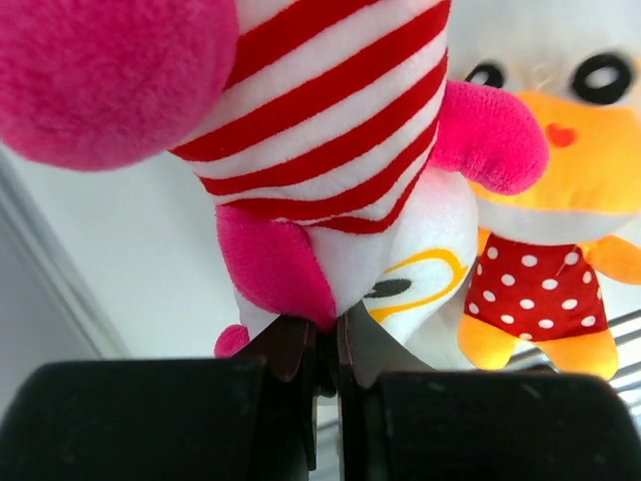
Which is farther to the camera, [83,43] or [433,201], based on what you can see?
[433,201]

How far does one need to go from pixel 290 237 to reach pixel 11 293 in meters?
0.356

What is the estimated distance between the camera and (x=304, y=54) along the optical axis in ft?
0.238

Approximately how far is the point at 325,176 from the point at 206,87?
0.109 ft

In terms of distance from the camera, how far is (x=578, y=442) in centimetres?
2.9

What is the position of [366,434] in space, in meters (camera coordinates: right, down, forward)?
(0.004, 0.021, 0.042)

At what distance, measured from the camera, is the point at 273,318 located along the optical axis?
106 mm

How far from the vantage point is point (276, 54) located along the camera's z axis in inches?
2.82

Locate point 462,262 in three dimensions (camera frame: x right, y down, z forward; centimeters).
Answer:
(5.2, 0.8, 14.9)

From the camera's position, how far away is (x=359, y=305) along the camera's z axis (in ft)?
0.371

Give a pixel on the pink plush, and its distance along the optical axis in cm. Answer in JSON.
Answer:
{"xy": [331, 130], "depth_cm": 8.3}

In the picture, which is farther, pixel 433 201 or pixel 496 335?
pixel 496 335

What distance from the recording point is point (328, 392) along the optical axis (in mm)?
103

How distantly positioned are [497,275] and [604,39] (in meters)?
0.178

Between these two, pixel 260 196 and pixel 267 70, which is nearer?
pixel 267 70

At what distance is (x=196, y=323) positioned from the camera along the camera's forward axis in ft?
1.077

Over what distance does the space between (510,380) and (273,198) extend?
0.071 m

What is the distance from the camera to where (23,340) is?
33.0 centimetres
